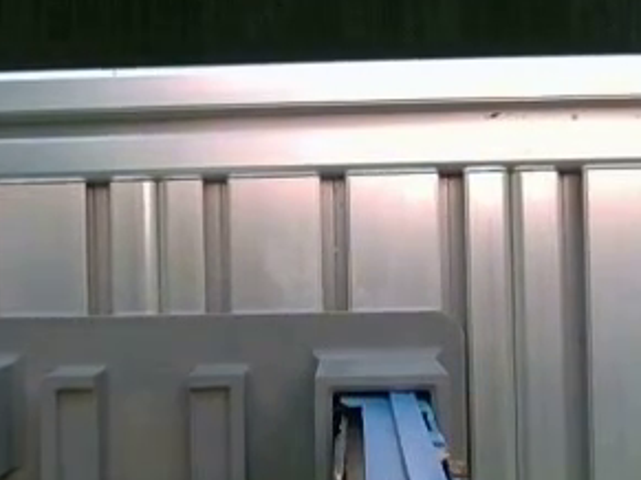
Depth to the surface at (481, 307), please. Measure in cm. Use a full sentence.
From the lens, the surface at (481, 307) is about 29.1 centimeters away.

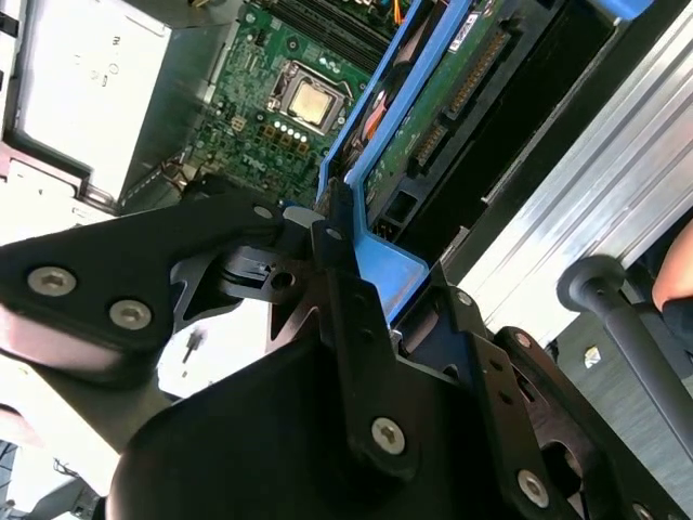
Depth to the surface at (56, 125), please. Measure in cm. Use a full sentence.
From the lens, the surface at (56, 125) is about 29.3 centimeters away.

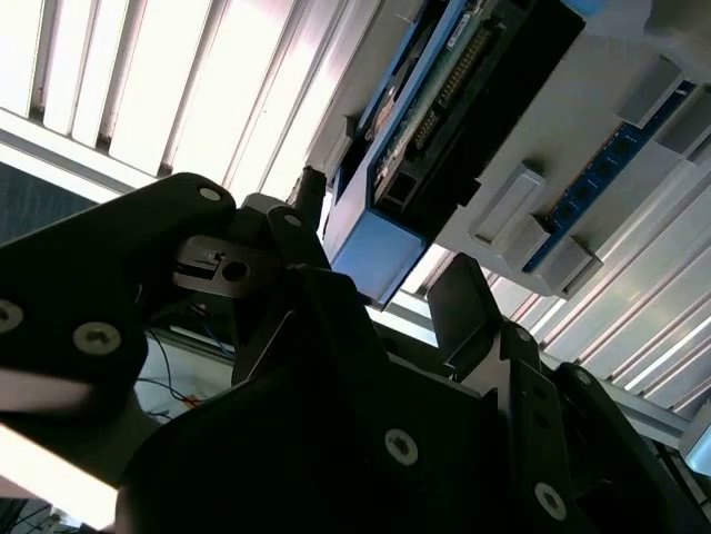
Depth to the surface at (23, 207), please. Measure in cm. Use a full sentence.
From the lens, the surface at (23, 207) is about 121.9 centimeters away.

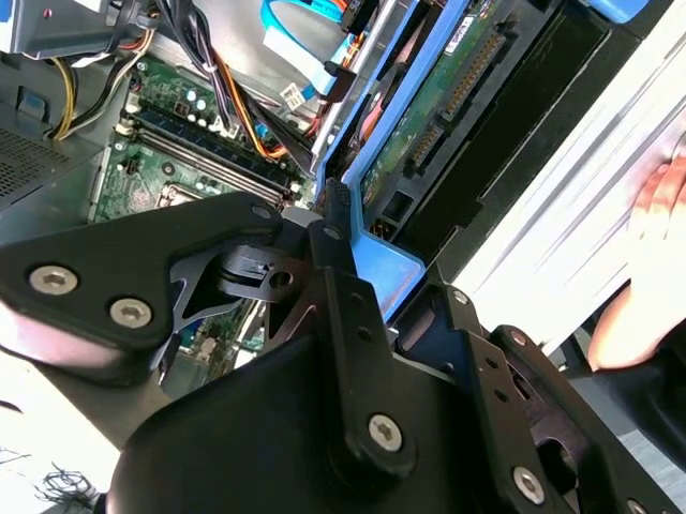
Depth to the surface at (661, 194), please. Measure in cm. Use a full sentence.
From the lens, the surface at (661, 194) is about 37.4 centimeters away.

